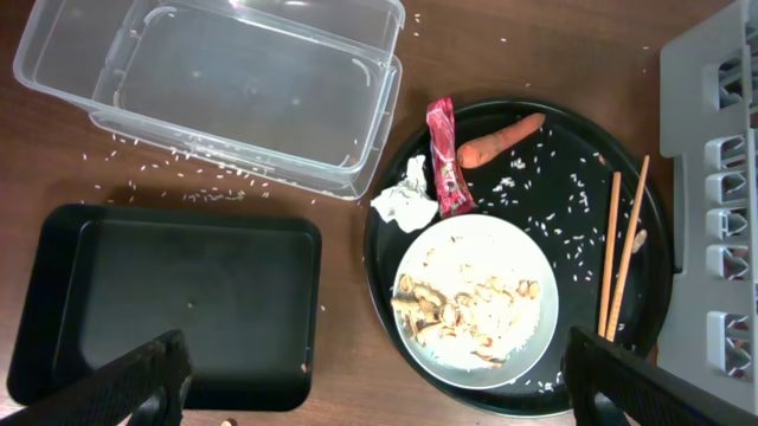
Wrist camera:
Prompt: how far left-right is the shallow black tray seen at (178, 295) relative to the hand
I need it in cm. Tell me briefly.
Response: About 21cm left, I think.

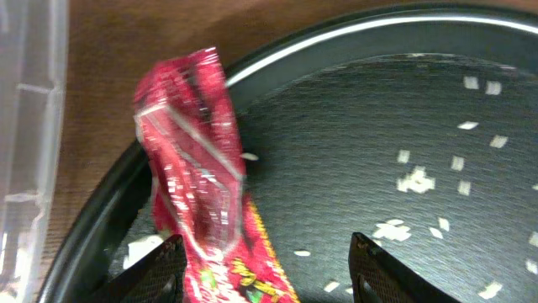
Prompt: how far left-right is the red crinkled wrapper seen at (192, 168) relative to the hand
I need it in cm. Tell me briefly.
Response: About 3cm left, I think.

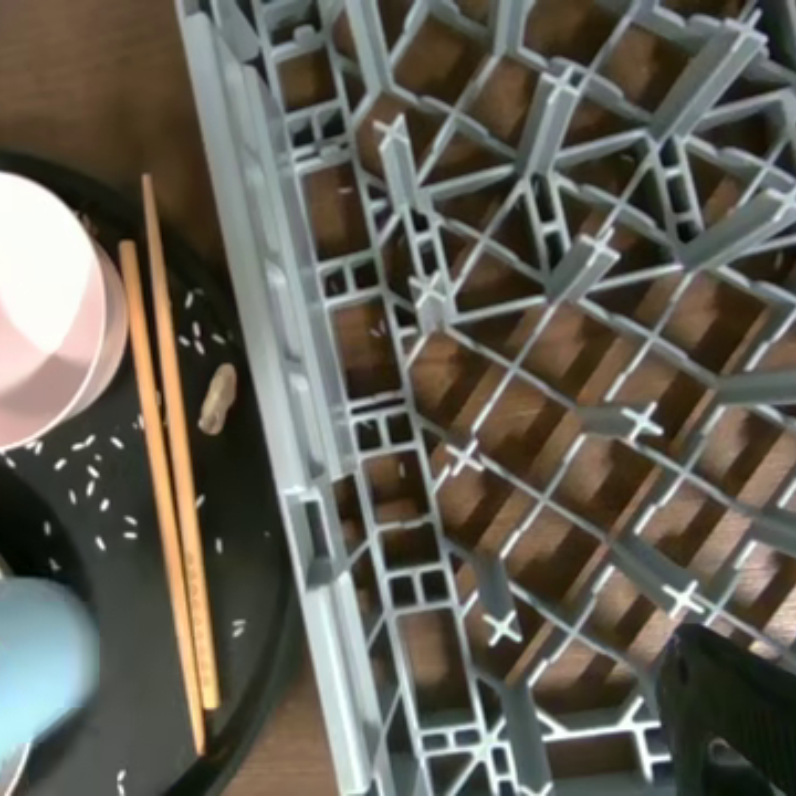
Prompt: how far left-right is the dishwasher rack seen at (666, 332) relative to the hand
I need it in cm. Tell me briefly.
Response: About 14cm right, I think.

